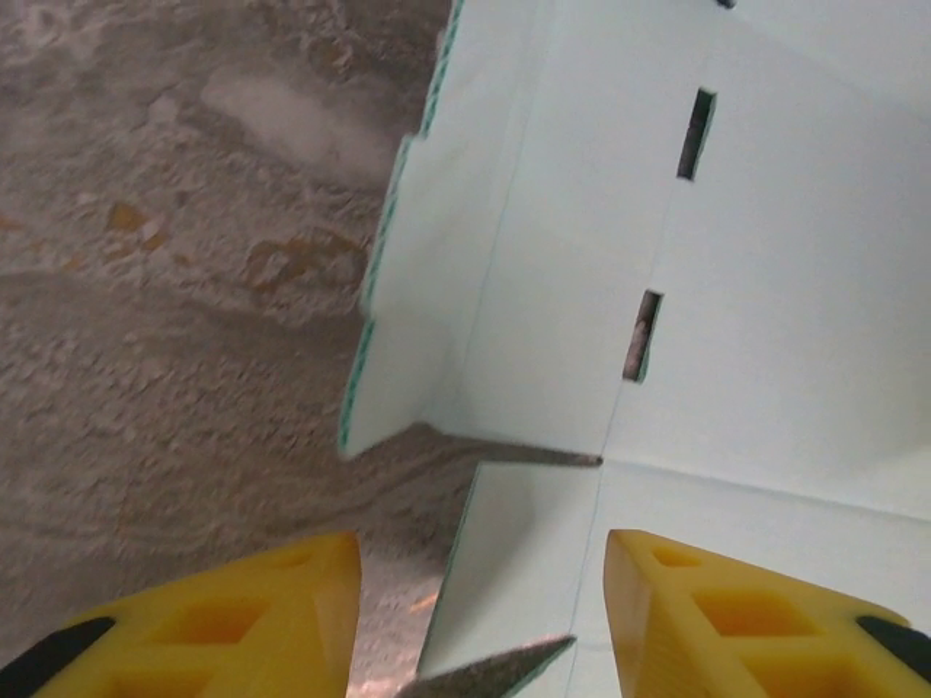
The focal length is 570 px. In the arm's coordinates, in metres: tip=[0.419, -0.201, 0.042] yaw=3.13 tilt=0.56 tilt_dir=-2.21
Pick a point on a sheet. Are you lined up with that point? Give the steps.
Sheet: pixel (786, 291)
Spot straight below the gripper: (442, 525)
Offset right in the image ≈ 0.088 m
Offset up in the image ≈ 0.049 m
Image right, in the arm's axes = (cos(yaw), sin(yaw)) = (cos(3.13), sin(3.13)) = (-1.000, 0.012)
Image up, in the arm's axes = (-sin(yaw), cos(yaw)) = (-0.012, -1.000)
Move = offset right × image right + offset up × image up = 0.088 × (-1.000, 0.012) + 0.049 × (-0.012, -1.000) = (-0.089, -0.048) m
Goal = tip + move = (0.419, -0.201) + (-0.089, -0.048) = (0.330, -0.249) m
Distance to move = √((-0.089)² + (-0.048)²) = 0.101 m
Lined up (within 0.02 m)? 0.101 ≥ 0.02, so no
